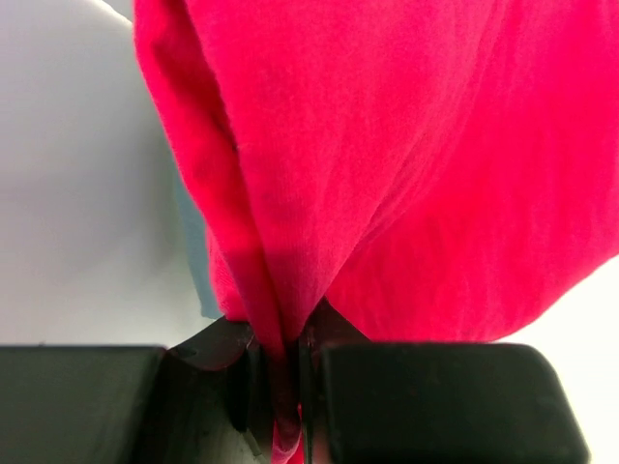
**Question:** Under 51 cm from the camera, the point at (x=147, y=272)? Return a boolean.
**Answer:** true

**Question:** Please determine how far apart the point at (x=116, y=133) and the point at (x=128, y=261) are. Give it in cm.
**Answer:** 10.7 cm

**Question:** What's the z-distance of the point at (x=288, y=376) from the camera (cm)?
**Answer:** 9.5 cm

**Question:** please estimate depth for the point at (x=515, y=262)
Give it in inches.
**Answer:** 7.5 in

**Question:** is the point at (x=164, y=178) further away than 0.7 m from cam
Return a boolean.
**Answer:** false

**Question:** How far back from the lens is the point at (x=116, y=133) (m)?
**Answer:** 0.312 m

